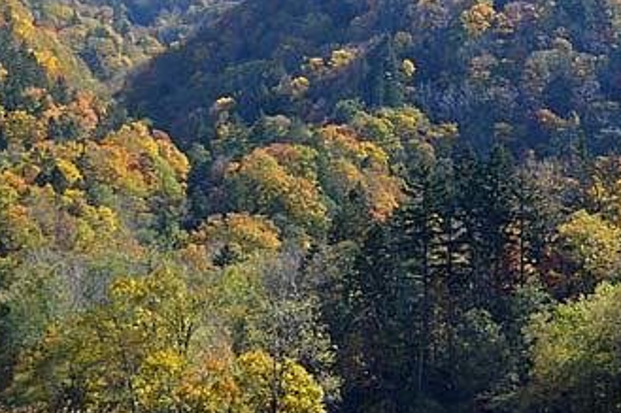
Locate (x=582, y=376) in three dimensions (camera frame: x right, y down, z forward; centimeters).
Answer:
(1503, 942, 6691)

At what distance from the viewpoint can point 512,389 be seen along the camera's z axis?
77518 mm

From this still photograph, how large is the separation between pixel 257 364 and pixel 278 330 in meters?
6.02

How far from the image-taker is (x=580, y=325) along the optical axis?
231 feet

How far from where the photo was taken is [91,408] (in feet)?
203

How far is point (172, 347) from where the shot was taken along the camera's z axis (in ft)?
212

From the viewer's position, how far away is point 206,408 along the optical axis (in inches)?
2500

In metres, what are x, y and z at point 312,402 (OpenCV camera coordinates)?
(0.08, 11.54, 70.02)

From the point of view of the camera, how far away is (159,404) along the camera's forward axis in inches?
2471

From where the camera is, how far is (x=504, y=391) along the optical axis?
257 ft

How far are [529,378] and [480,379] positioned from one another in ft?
14.8

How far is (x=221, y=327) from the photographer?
7437 cm

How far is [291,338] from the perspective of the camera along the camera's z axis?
79565 millimetres

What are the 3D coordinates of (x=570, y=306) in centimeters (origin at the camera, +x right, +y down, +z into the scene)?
(1659, 639, 7699)
